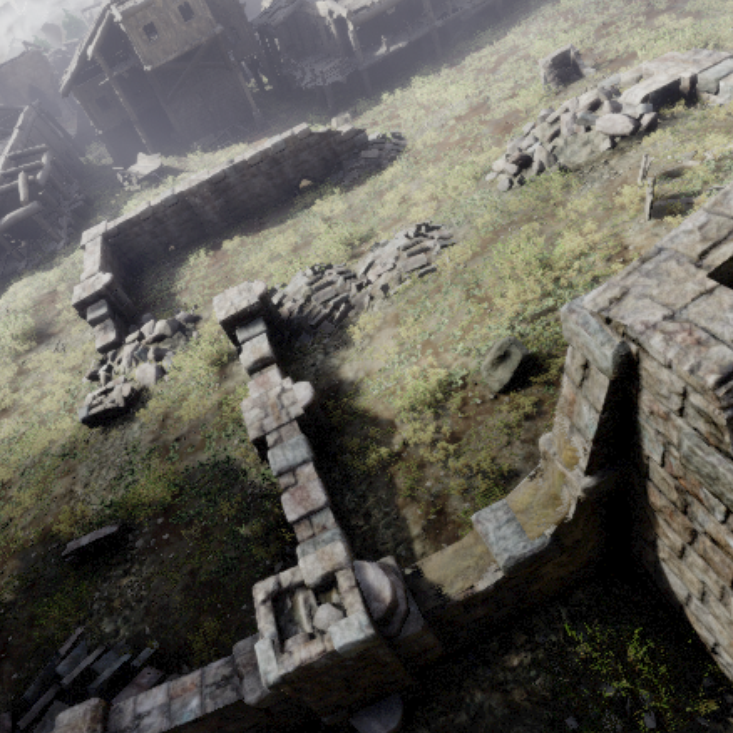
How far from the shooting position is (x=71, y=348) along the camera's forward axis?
1908cm

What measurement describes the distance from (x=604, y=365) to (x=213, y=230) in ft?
67.7

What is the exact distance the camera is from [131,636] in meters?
10.2

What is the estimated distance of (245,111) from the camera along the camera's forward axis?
35.3 metres

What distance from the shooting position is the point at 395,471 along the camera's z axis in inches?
435

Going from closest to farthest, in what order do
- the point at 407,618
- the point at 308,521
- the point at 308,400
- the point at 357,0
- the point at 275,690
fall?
the point at 275,690 → the point at 407,618 → the point at 308,521 → the point at 308,400 → the point at 357,0

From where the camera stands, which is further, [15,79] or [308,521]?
[15,79]

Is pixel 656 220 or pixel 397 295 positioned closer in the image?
pixel 656 220

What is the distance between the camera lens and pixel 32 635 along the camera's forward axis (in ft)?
34.6

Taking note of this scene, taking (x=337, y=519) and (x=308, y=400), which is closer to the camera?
(x=337, y=519)

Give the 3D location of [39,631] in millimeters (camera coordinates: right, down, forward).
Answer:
(-6792, 5477, 10589)

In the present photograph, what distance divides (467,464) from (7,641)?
10047mm

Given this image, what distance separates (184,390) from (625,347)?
12877 millimetres

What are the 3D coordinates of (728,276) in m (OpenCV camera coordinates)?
(3.03, -0.78, 4.92)

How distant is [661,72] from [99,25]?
3174 centimetres

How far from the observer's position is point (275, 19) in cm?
3345

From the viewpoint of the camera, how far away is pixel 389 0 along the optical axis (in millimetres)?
28476

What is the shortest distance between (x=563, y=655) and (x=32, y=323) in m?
22.1

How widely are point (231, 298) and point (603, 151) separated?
11.1 m

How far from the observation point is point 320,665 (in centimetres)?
615

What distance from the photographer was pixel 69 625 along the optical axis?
1041 cm

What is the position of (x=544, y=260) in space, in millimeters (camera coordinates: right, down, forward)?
(4193, -2593, 13410)

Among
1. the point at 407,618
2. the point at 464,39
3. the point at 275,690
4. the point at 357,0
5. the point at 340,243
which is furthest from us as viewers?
the point at 464,39
